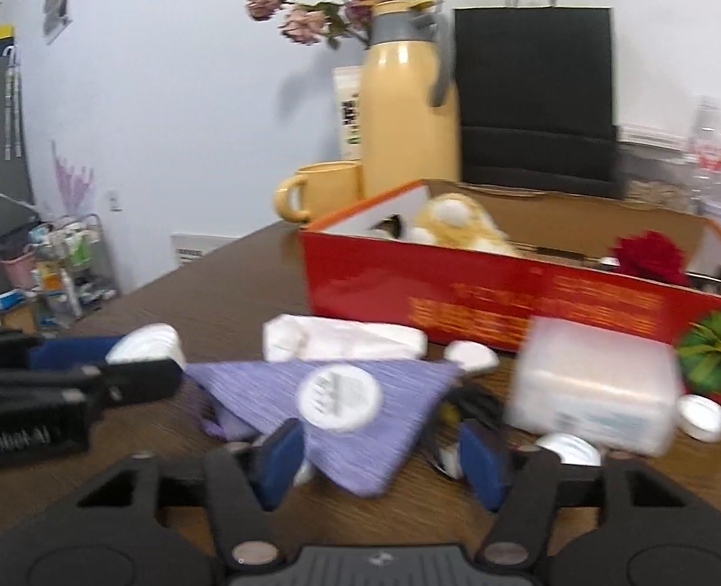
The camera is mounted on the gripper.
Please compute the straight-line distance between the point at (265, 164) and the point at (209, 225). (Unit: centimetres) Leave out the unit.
30.7
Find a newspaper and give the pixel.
Not in the image.
